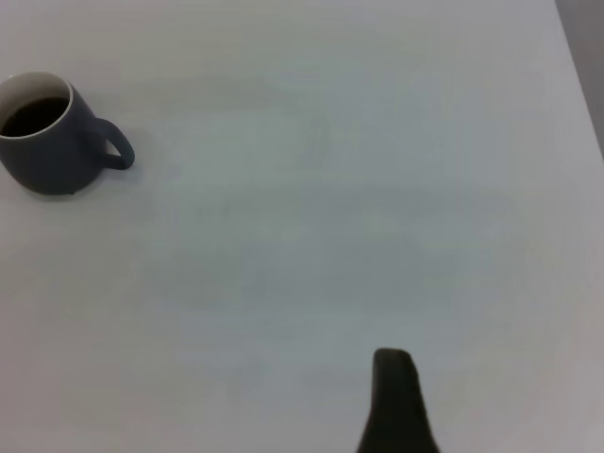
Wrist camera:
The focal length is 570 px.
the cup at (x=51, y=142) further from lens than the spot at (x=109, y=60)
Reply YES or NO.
NO
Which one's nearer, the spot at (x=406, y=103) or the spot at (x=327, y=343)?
The spot at (x=327, y=343) is in front.
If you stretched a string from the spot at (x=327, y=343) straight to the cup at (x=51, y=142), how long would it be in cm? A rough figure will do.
They're about 30 centimetres apart.
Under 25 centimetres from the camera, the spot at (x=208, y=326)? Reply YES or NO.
NO
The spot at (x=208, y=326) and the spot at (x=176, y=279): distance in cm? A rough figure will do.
5 centimetres
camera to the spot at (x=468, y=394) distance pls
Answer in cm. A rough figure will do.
It's roughly 47 centimetres from the lens.
